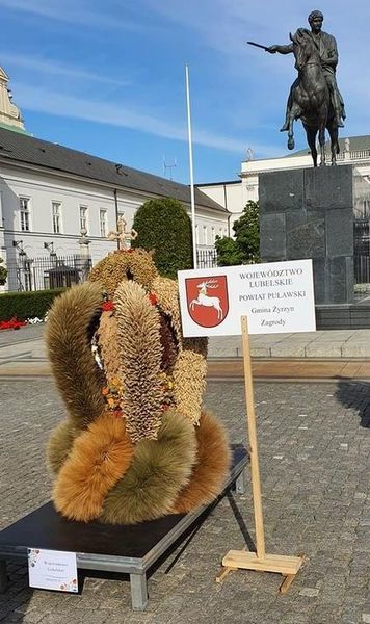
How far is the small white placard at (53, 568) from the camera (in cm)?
348.8
